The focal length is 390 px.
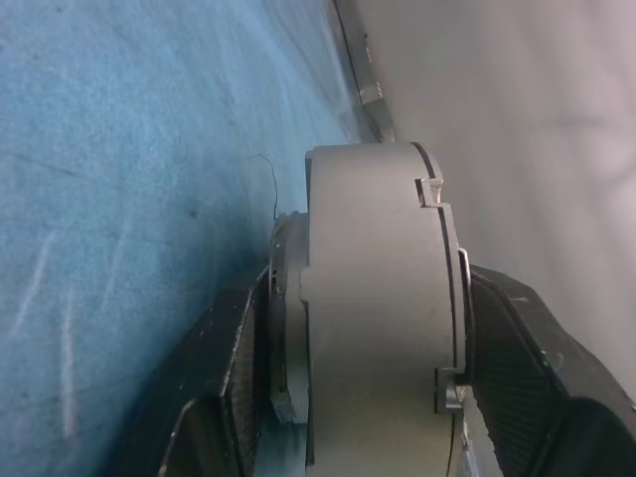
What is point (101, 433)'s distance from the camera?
65 millimetres

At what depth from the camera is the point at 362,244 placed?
0.261 ft

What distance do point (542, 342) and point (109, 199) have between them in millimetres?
87

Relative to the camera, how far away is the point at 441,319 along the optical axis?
0.08 m

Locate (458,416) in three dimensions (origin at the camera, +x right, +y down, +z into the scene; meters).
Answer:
(0.028, 0.035, 0.078)

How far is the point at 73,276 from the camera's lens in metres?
0.07

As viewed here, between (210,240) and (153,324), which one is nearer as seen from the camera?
(153,324)

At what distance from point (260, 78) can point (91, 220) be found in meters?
0.16

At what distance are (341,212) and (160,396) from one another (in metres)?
0.05

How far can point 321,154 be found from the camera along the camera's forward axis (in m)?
0.10

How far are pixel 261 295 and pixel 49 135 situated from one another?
0.05m

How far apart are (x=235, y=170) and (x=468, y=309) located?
3.90 inches

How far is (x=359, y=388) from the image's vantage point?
0.250 ft

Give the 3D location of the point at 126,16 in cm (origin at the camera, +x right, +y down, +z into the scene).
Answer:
(-5.2, -6.2, 10.5)

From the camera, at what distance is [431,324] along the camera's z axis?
76 millimetres

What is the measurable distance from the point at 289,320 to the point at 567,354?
0.173ft

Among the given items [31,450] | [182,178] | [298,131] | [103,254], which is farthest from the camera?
[298,131]

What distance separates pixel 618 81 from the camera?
0.53 metres

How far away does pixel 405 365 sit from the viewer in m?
0.08

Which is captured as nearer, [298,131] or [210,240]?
[210,240]

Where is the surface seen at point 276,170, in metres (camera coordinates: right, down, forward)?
(-0.021, -0.036, 0.193)

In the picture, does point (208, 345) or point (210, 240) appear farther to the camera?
point (210, 240)

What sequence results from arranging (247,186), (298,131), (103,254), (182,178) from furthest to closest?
(298,131)
(247,186)
(182,178)
(103,254)
